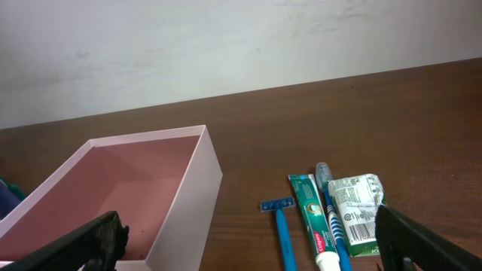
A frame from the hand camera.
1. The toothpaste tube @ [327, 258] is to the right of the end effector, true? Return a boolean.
True
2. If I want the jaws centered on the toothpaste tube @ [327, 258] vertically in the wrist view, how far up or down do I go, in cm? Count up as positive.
-12.2
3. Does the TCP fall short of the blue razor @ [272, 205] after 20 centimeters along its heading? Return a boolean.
False
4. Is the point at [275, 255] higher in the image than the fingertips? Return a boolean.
False
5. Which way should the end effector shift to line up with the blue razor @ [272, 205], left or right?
right
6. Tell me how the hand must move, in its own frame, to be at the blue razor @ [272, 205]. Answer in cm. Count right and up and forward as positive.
4.0, -13.3, 16.5
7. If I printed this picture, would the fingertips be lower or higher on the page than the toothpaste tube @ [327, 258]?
Higher
